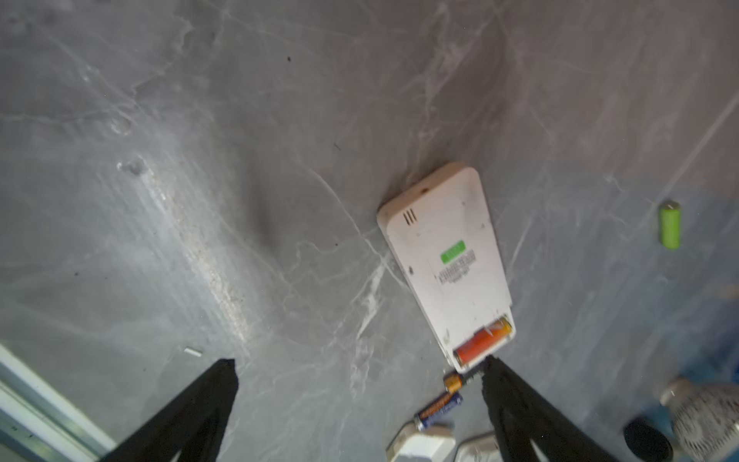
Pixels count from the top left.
Estimate depth: the spot at pixel (87, 399). Roughly is fine.
Answer:
roughly 5in
For my depth test, please say which of the spot at pixel (223, 85) and the spot at pixel (355, 272) is the farther object.
Answer:
the spot at pixel (355, 272)
Check: the spot at pixel (211, 323) nearer than 3in to camera?
Answer:
nope
